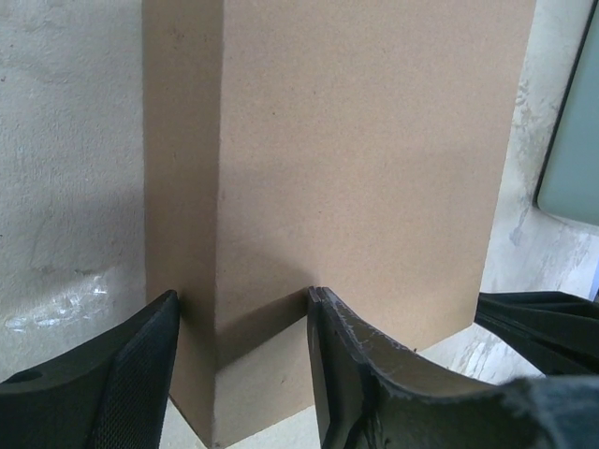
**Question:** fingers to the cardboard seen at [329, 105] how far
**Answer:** 7.2 cm

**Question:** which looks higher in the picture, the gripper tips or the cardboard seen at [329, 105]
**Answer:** the cardboard seen at [329, 105]

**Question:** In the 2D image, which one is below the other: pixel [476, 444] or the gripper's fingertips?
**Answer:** pixel [476, 444]

